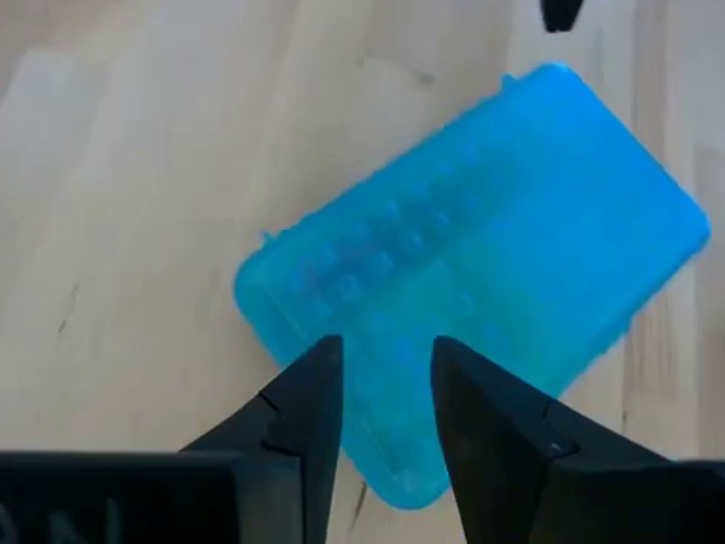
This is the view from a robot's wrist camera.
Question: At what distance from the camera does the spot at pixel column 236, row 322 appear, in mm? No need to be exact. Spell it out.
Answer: Two hundred forty-eight millimetres.

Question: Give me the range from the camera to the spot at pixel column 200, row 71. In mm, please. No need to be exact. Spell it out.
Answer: Two hundred eighty-seven millimetres.

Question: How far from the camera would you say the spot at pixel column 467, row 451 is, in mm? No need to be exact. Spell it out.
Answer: Eighty-three millimetres.

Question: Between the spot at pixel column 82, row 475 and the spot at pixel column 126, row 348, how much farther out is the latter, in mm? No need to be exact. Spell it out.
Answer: Two hundred millimetres.

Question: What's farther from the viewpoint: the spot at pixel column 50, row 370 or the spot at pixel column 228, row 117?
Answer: The spot at pixel column 228, row 117.

